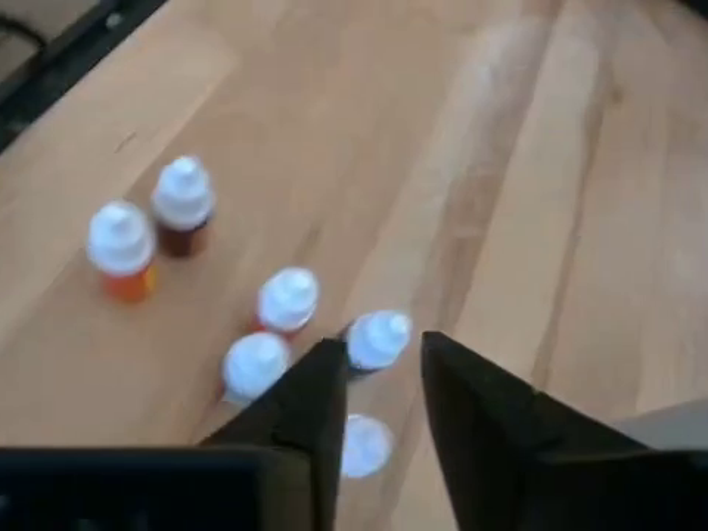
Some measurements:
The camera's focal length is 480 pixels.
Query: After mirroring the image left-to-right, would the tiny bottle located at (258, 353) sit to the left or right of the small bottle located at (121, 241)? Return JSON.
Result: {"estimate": "left"}
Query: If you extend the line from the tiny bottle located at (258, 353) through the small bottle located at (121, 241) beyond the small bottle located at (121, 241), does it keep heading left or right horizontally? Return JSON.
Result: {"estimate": "left"}
